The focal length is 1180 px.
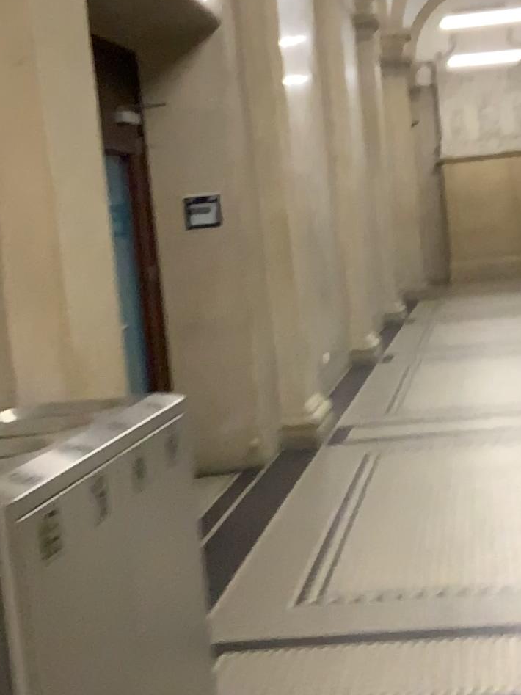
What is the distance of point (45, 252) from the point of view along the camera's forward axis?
3570 millimetres

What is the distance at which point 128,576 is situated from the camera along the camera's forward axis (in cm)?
271

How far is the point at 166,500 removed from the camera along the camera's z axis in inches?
117

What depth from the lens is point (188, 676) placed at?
3.08m

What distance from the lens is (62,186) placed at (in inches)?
141

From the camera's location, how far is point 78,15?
375 centimetres

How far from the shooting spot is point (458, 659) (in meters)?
3.81
